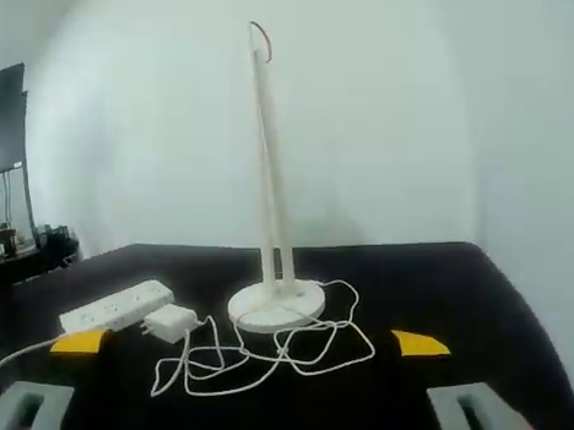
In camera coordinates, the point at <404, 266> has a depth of 463 mm.
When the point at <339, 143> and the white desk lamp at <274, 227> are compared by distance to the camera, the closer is the white desk lamp at <274, 227>.
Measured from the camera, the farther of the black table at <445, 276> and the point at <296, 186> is the point at <296, 186>.
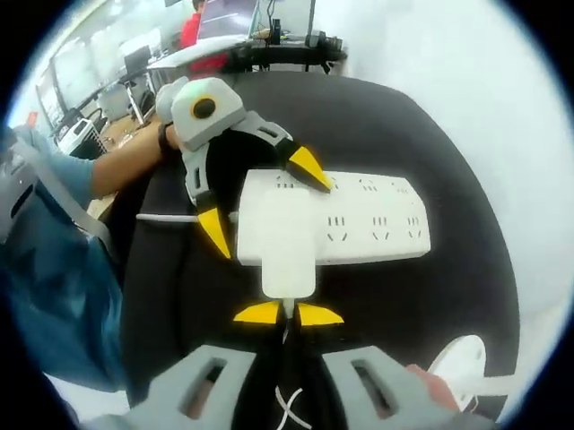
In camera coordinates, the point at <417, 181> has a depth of 247 mm.
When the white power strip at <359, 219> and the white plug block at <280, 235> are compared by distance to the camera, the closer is the white plug block.
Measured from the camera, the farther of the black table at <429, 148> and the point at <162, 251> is the black table at <429, 148>.
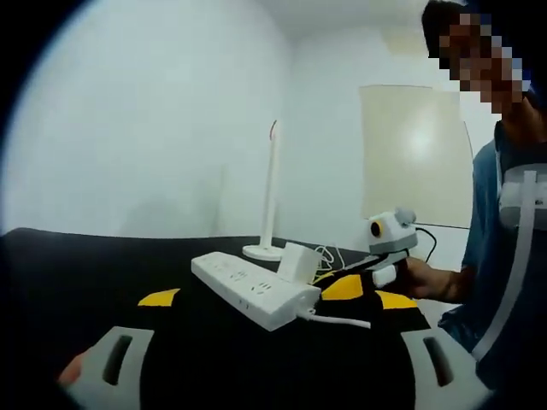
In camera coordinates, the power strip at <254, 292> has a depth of 189 mm.
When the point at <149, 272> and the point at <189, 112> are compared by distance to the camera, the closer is the point at <149, 272>.
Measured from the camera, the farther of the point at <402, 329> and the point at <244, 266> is the point at <244, 266>.
